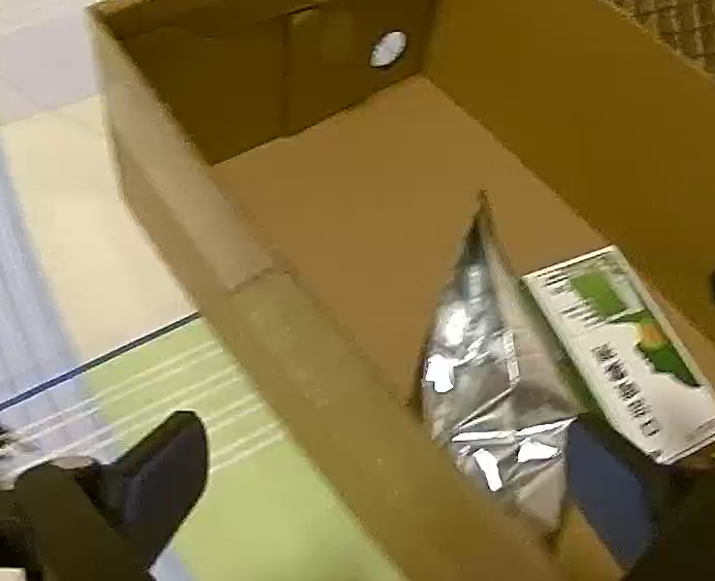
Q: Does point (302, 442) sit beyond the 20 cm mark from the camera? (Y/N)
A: Y
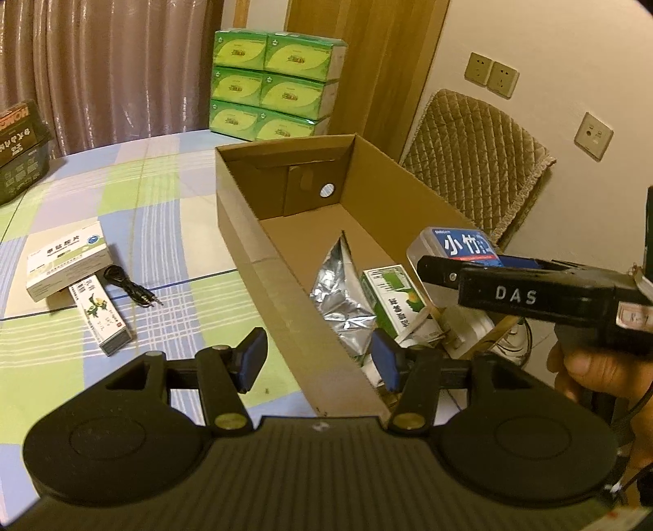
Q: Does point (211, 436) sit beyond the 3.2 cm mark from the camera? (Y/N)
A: Y
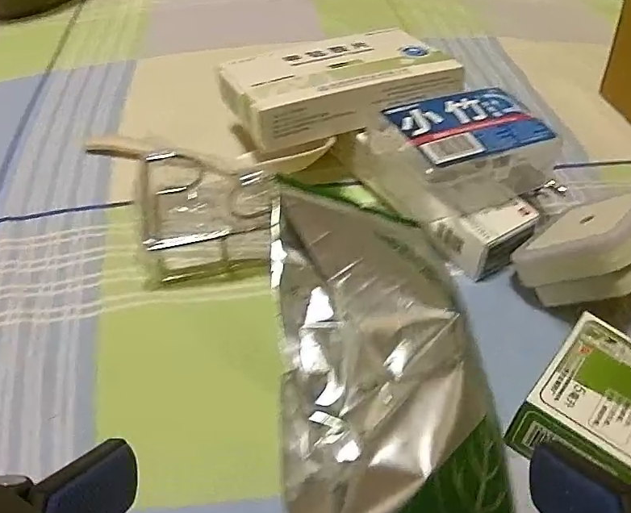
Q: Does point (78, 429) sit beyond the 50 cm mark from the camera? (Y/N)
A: N
